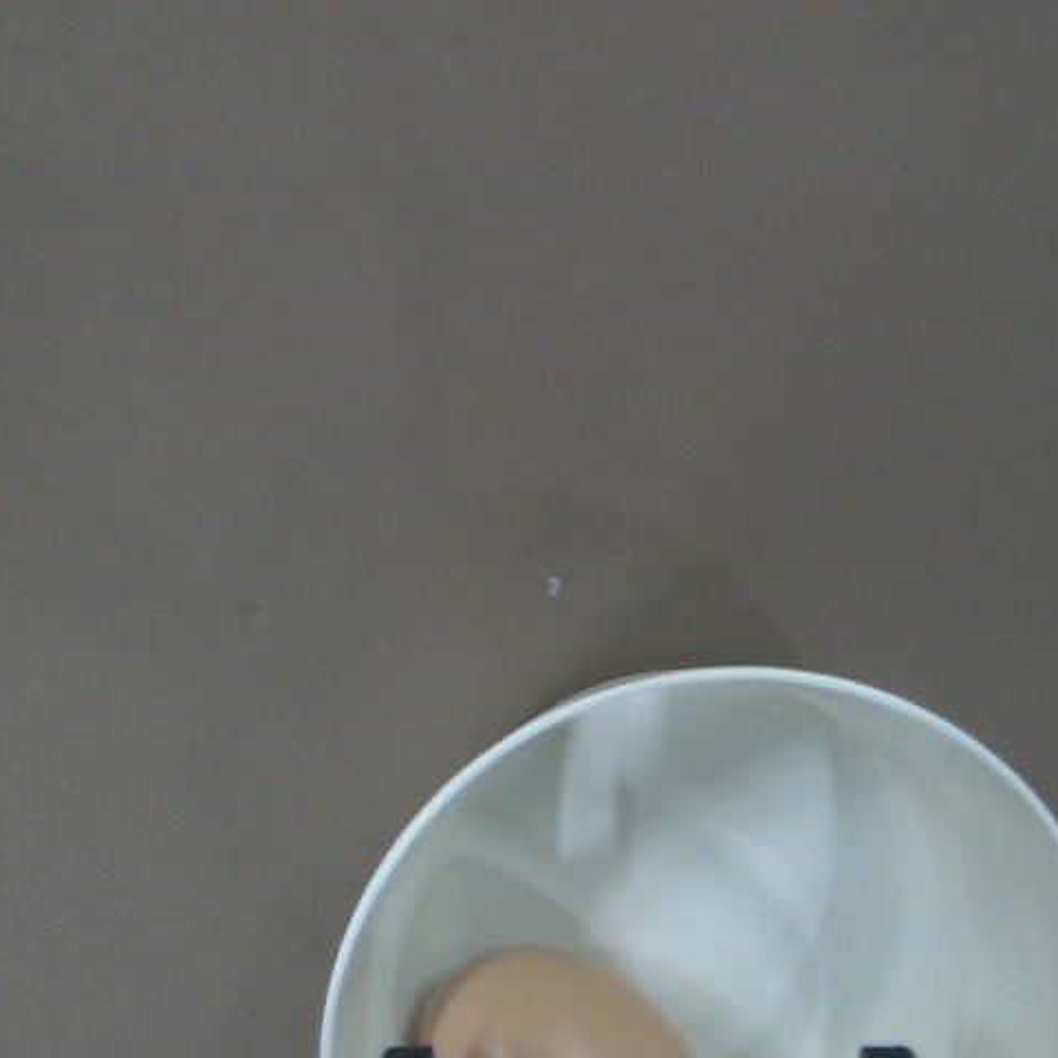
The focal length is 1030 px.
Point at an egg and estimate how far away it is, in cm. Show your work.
Position in the image: (554, 1003)
Endpoints: (422, 1002), (651, 1002)
Span in pixels = 651 - 422 = 229 px
Real span: about 4.4 cm
Depth = focal length * real span / span in pixels = 1030 * 4.4 / 229 = 19.8 cm
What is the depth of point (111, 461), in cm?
18.2
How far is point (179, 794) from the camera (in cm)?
19.0
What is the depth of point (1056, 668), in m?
0.198
